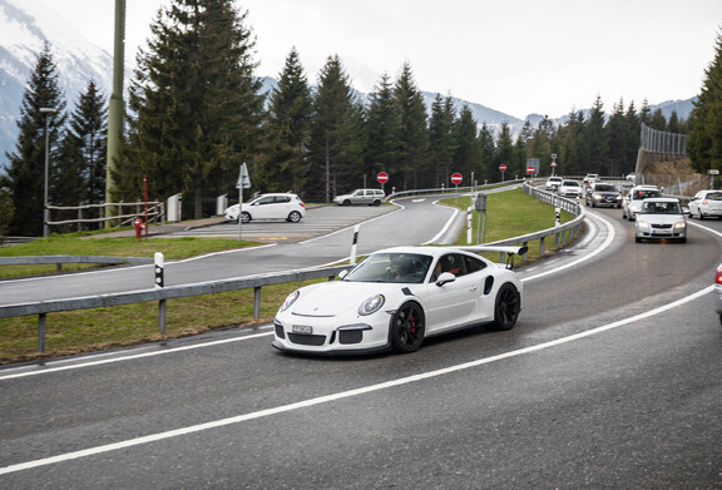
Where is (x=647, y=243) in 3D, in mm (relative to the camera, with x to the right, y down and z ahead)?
(10260, -44, 27086)

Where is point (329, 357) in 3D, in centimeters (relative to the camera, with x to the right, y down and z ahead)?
(-40, 141, 943)

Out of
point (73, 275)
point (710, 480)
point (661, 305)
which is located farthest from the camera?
point (73, 275)

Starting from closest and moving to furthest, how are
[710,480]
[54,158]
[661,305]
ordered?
[710,480] → [661,305] → [54,158]

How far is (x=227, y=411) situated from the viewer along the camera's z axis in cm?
687

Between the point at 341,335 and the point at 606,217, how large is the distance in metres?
36.3

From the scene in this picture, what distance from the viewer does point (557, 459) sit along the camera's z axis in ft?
18.0

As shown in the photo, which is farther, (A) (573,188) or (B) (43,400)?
(A) (573,188)

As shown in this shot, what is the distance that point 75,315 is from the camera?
14363 millimetres

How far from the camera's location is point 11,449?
5793 mm

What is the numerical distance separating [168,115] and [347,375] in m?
42.7

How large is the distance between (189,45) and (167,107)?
4471 mm

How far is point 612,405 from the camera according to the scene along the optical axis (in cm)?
698

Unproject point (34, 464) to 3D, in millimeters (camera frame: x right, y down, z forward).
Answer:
(-2362, 1586, 5428)

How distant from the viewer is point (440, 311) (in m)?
10.2

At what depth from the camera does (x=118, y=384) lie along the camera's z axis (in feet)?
26.6

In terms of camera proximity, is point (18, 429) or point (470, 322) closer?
point (18, 429)

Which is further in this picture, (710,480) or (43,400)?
(43,400)

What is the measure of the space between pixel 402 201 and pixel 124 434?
219ft

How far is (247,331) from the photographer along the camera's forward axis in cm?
1171

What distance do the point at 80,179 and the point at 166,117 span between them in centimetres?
3016

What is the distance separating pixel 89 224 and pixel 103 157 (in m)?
7.53

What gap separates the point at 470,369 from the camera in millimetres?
8633
